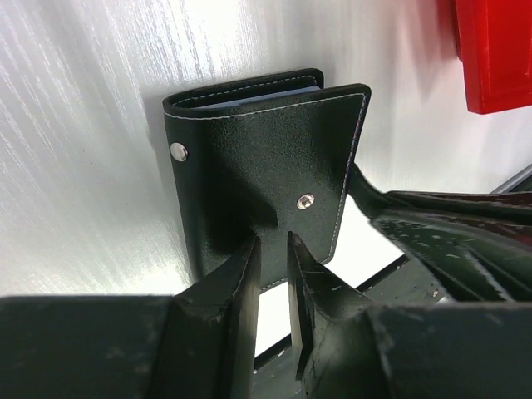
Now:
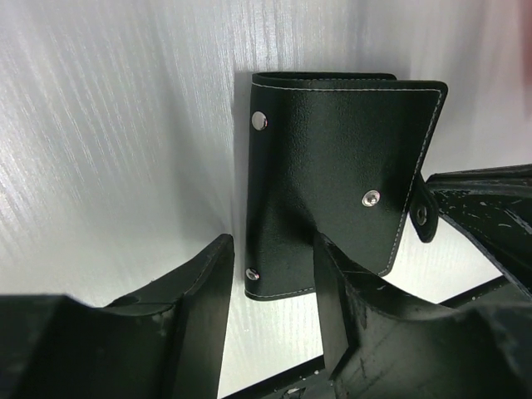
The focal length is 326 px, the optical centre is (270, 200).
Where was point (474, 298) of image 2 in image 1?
[398, 267]
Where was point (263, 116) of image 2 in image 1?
moved
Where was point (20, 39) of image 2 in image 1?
out of view
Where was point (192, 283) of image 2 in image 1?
on the gripper
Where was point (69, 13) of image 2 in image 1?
out of view
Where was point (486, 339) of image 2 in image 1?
on the gripper
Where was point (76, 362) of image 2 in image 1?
on the gripper
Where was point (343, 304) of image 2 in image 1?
on the gripper
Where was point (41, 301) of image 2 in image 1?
on the gripper
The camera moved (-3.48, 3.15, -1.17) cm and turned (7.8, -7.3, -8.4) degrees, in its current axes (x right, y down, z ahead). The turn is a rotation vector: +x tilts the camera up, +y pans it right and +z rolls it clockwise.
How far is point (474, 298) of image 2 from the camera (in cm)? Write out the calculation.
Same point in image 1: (398, 267)
Lens distortion: small
Without the rotation = (398, 267) rotated by (-7.8, 7.3, 8.4) degrees = (440, 344)
Disparity in y = 344 − 298 = 46 px
Pixels from centre = 344 − 200 = 144 px
Depth = (focal length × move down − pixels from centre × move ahead) ÷ disparity = (326 × 3.15 − 144 × (-1.17)) ÷ 46 = (1026.9 − (-168.48)) ÷ 46 = 1195.38 ÷ 46 = 26.0 cm
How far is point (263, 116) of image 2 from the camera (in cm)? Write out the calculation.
Same point in image 1: it moved, so can't triangulate
Depth ≈ 12.1 cm
